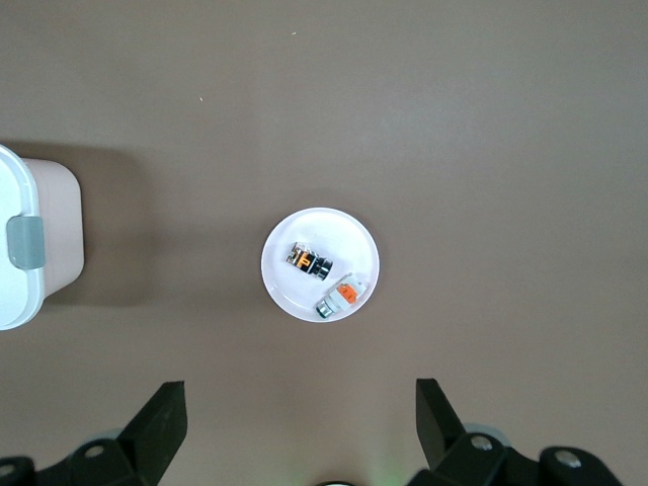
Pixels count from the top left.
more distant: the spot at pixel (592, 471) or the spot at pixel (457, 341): spot at pixel (457, 341)
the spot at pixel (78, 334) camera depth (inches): 26
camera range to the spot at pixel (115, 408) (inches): 27
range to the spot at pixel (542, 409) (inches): 26
